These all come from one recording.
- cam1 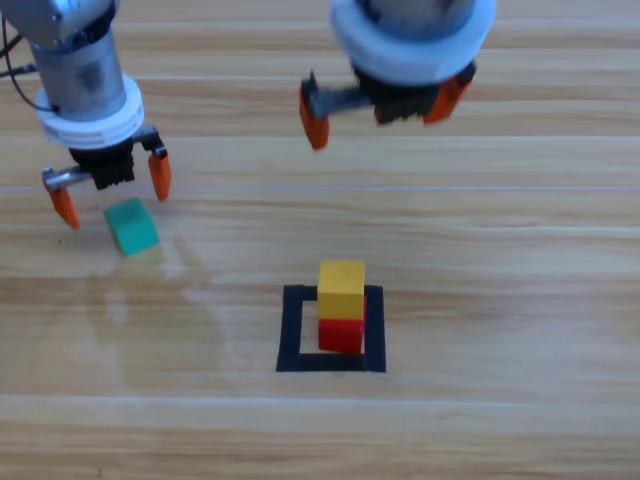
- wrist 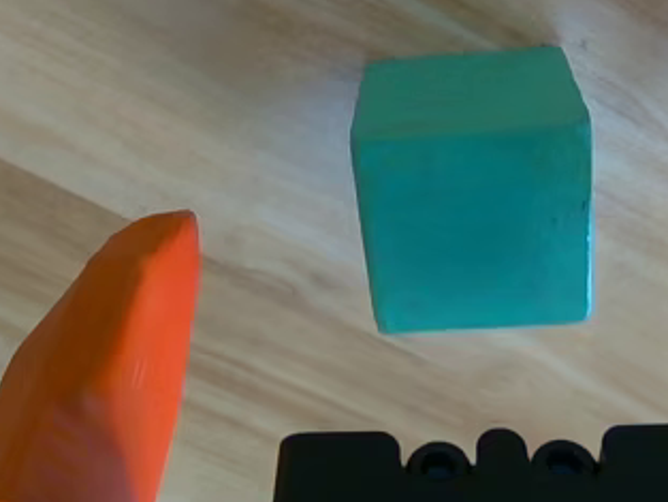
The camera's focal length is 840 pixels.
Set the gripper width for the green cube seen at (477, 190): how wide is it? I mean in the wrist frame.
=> 1.6 in
